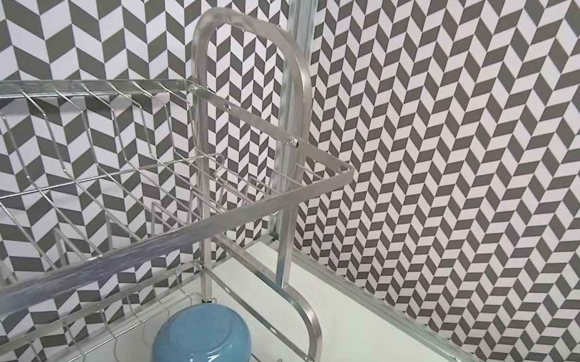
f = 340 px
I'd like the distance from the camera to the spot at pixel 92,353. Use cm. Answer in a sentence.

From where the picture was taken, the spot at pixel 92,353 is about 49.0 centimeters away.

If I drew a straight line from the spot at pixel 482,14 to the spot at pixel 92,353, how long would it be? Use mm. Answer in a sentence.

The spot at pixel 482,14 and the spot at pixel 92,353 sit about 671 millimeters from each other.

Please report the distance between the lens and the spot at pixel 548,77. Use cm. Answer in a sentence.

The z-distance from the camera to the spot at pixel 548,77 is 39.9 centimeters.

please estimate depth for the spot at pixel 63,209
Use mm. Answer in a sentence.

Relative to the camera, the spot at pixel 63,209 sits at a depth of 457 millimeters.

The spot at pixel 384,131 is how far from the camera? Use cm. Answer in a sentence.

In this image, the depth of the spot at pixel 384,131 is roughly 56.9 centimeters.

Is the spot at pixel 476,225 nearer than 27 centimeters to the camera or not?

no

